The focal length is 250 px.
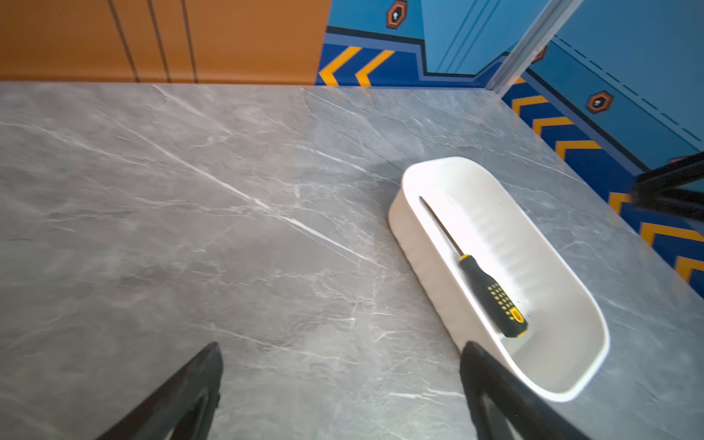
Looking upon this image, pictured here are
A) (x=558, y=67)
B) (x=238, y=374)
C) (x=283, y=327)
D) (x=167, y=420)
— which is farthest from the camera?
(x=558, y=67)

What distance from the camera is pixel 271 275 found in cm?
24.3

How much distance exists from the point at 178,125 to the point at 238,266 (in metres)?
0.191

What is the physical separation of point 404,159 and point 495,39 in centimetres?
44.4

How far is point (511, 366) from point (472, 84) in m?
0.693

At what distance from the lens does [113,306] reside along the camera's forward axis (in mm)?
192

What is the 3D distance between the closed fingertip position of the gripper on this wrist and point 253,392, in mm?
144

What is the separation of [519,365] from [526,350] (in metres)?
0.029

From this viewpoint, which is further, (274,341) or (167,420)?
(274,341)

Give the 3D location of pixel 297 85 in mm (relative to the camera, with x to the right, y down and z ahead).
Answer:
(-84, -210, 423)

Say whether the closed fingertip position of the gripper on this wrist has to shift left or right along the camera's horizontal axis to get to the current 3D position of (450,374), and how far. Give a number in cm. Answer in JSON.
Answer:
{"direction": "right", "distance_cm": 10.5}

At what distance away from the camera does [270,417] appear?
0.187m

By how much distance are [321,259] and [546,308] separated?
295 mm

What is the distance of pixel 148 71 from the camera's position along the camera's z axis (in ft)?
1.105

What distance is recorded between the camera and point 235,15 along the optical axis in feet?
1.116

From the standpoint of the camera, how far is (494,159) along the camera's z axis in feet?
1.679

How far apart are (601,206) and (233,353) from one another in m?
0.770

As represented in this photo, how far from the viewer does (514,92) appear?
2.428 ft

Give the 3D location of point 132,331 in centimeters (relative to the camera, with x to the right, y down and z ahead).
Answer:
(-16.3, 8.2, 18.8)

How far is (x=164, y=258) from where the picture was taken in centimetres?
22.0

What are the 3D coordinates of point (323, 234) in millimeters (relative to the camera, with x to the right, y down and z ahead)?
(-26, 20, 285)

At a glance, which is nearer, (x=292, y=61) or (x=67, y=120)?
(x=67, y=120)

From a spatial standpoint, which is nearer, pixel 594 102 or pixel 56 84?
pixel 56 84

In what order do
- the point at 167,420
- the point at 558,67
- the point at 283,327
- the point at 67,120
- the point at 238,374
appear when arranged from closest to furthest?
the point at 167,420
the point at 238,374
the point at 283,327
the point at 67,120
the point at 558,67

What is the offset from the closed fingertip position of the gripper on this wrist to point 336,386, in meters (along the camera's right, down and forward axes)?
(-0.007, 0.086, 0.117)

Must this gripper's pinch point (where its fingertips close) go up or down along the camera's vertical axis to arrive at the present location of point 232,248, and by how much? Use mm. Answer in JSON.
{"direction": "up", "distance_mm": 22}

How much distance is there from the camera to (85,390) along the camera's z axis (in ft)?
0.540
